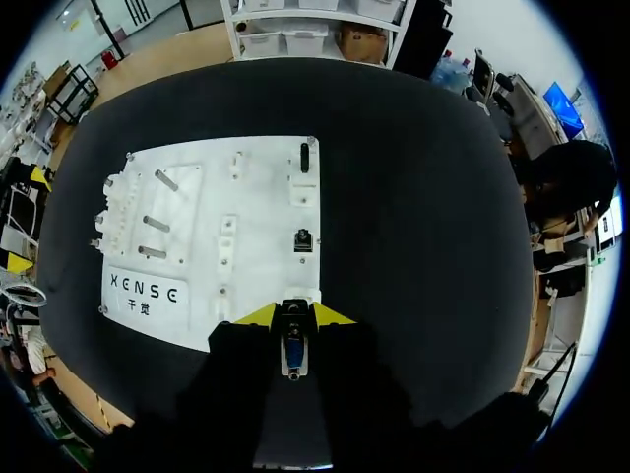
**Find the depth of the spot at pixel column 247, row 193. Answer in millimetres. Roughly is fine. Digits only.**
218

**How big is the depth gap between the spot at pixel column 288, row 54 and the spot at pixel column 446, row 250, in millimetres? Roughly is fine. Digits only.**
855

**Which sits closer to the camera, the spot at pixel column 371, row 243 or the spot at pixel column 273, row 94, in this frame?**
spot at pixel column 371, row 243

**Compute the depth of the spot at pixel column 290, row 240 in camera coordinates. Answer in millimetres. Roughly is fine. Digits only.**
206

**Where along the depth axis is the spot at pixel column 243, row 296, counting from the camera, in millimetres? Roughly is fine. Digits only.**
192

